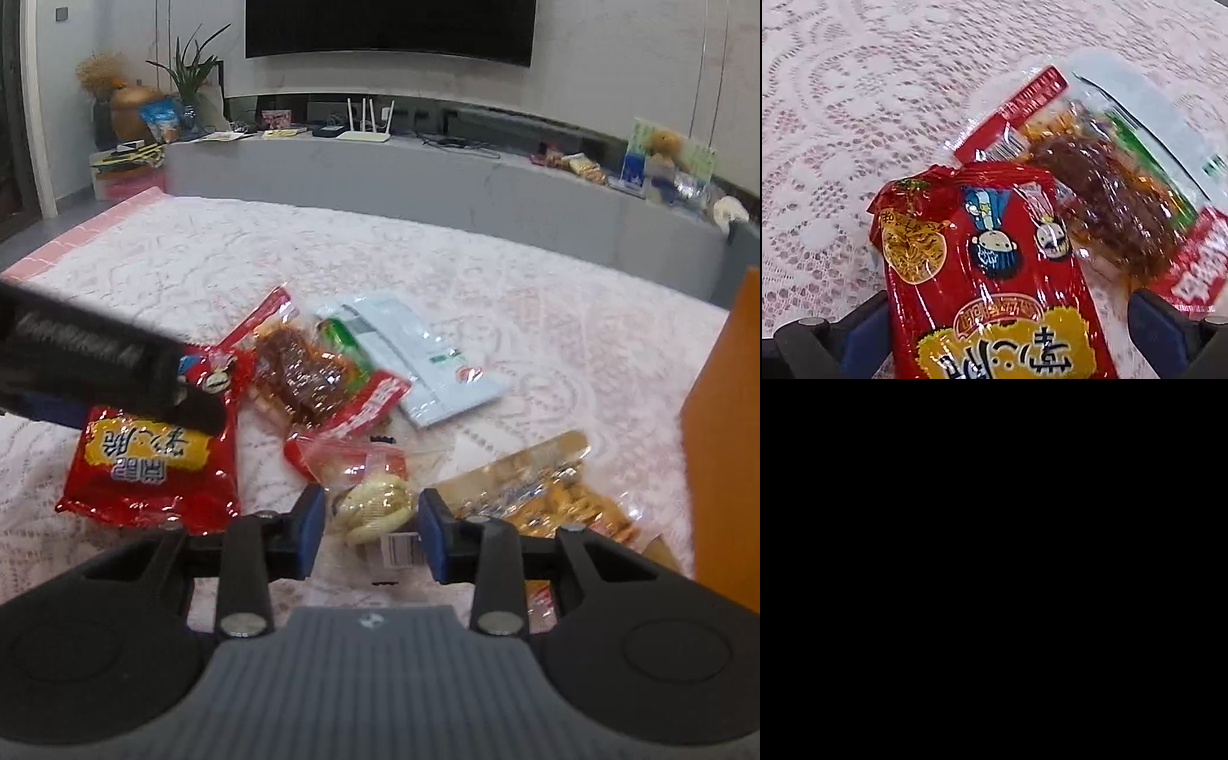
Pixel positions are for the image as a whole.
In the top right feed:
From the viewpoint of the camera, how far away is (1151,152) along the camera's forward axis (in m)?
0.25

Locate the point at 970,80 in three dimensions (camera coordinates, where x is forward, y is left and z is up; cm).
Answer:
(25.5, 1.3, 5.9)

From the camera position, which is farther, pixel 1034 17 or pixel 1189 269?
pixel 1034 17

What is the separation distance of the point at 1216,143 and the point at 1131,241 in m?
0.13

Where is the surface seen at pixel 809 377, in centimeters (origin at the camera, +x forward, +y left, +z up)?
(7.5, 3.3, -3.2)

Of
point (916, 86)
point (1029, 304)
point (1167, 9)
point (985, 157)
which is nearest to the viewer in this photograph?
point (1029, 304)

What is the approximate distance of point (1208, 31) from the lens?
1.258 ft

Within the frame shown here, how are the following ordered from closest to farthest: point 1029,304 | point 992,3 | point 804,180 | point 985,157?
point 1029,304 → point 804,180 → point 985,157 → point 992,3

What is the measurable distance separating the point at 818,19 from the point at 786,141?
0.296 feet

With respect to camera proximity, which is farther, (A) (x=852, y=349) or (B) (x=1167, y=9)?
(B) (x=1167, y=9)

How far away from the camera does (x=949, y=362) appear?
0.12 metres

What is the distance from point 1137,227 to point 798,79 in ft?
0.58

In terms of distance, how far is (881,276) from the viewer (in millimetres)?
179

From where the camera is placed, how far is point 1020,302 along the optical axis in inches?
4.96

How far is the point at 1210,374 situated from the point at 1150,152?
0.19m

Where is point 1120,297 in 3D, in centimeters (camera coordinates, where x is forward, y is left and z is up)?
(20.3, -5.5, -4.7)

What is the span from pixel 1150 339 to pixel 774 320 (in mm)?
125

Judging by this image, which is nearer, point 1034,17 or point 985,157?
point 985,157

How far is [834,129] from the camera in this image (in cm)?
21.1

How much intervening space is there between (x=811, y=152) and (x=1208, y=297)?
185 millimetres

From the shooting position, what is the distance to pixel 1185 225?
0.21m

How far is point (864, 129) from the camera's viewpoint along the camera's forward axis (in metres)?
0.22

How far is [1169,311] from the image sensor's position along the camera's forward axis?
11.1 centimetres
